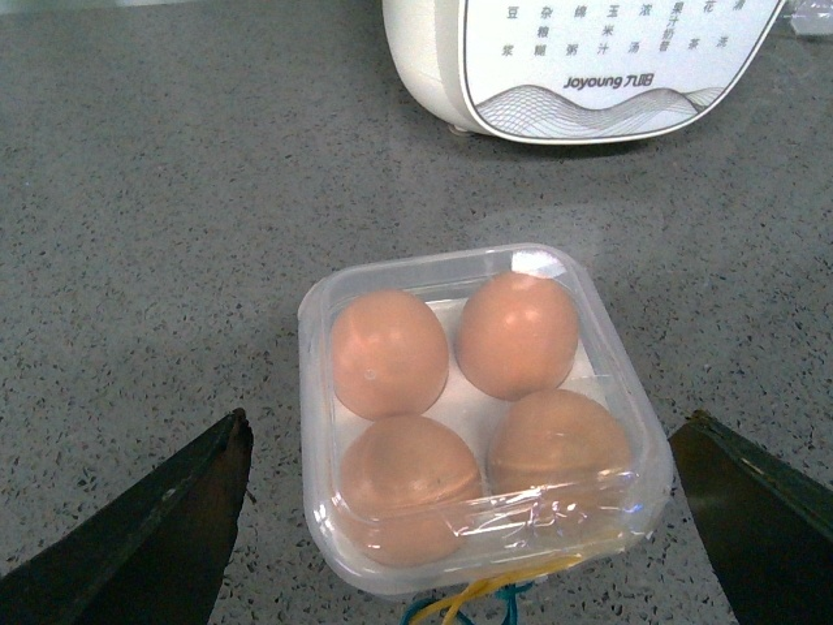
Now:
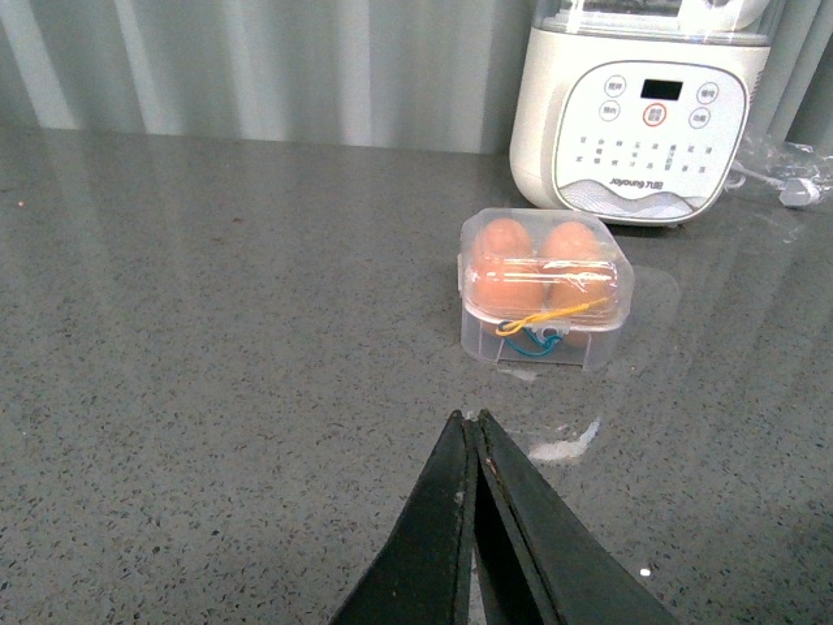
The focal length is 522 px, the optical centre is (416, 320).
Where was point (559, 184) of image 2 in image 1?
[475, 99]
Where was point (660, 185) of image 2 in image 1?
[649, 79]
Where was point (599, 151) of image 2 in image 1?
[543, 32]
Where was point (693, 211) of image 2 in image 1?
[699, 112]
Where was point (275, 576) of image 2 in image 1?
out of view
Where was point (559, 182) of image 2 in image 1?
[474, 97]
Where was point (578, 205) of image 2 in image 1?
[511, 129]
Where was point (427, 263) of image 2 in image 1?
[266, 313]
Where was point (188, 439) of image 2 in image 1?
out of view
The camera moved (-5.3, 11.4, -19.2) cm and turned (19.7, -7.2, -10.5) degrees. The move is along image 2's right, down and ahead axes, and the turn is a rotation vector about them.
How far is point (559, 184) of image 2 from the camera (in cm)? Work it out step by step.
In image 1: (475, 99)
Lens distortion: small
Without the rotation = (475, 99) rotated by (-19.7, 7.2, 10.5) degrees = (558, 306)
Disparity in y = 306 - 184 = 122 px
Pixels from centre = 306 - 320 = -14 px
Depth = (focal length · move down - pixels from centre · move ahead) / disparity = (522 · 11.4 - (-14) · (-19.2)) / 122 = (5950.8 - 268.8) / 122 = 5682 / 122 = 46.6 cm
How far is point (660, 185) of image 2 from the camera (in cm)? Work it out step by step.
In image 1: (649, 79)
Lens distortion: small
Without the rotation = (649, 79) rotated by (-19.7, 7.2, 10.5) degrees = (734, 314)
Disparity in y = 314 - 185 = 129 px
Pixels from centre = 314 - 320 = -6 px
Depth = (focal length · move down - pixels from centre · move ahead) / disparity = (522 · 11.4 - (-6) · (-19.2)) / 129 = (5950.8 - 115.2) / 129 = 5835.6 / 129 = 45.2 cm
